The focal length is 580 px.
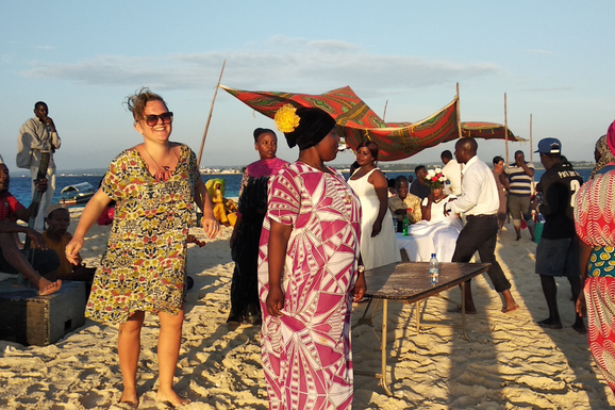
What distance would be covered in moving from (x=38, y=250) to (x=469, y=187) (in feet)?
14.9

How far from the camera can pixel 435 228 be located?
814cm

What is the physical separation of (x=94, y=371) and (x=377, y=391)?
218 cm

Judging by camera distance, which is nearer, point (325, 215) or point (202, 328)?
point (325, 215)

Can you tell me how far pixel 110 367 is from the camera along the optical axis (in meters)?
4.58

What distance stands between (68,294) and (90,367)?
3.64 ft

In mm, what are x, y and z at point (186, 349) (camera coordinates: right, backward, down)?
(-1062, -5103, 1273)

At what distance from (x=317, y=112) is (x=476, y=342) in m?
3.15

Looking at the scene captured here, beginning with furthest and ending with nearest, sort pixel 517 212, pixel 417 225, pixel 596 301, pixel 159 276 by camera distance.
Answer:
pixel 517 212 > pixel 417 225 > pixel 159 276 > pixel 596 301

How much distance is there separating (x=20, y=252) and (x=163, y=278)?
2773mm

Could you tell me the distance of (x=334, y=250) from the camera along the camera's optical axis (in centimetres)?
312

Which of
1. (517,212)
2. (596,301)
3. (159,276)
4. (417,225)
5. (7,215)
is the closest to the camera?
(596,301)

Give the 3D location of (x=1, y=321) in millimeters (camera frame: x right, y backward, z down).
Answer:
(-2669, -5114, 1013)

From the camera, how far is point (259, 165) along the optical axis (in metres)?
5.54

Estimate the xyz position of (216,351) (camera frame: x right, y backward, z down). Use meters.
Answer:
(-0.79, -5.04, 1.28)

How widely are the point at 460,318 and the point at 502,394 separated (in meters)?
2.17

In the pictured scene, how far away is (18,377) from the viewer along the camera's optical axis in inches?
170

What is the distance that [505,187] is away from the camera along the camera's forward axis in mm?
13087

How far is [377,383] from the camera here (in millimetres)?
4307

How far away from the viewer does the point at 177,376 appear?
4.42m

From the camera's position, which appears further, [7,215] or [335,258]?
[7,215]

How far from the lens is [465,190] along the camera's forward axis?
6094 mm
